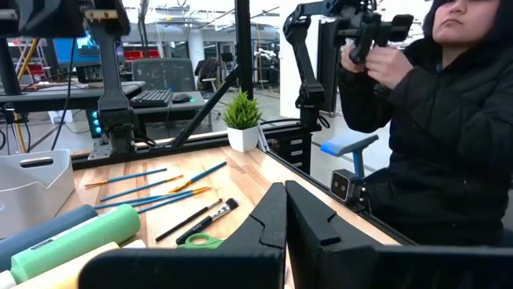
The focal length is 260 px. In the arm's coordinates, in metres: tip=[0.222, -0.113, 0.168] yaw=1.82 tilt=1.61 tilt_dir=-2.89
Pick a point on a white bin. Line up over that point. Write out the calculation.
White bin: at (36, 187)
Spot straight below the gripper: below the image
Gap right in the image ≈ -0.348 m
Gap up in the image ≈ 0.249 m
Image right, in the arm's axes = (cos(yaw), sin(yaw)) = (cos(1.82), sin(1.82)) = (-0.247, 0.969)
Image up, in the arm's axes = (-sin(yaw), cos(yaw)) = (-0.969, -0.247)
Move = gap right · image right + gap up · image up = -0.348 · (-0.247, 0.969) + 0.249 · (-0.969, -0.247) = (-0.155, -0.399) m
New position = tip + move = (0.222, -0.113) + (-0.155, -0.399) = (0.067, -0.512) m
Length of the move = √((-0.155)² + (-0.399)²) = 0.428 m
Lined up to begin with (within 0.02 m)? 0.428 ≥ 0.02, so no
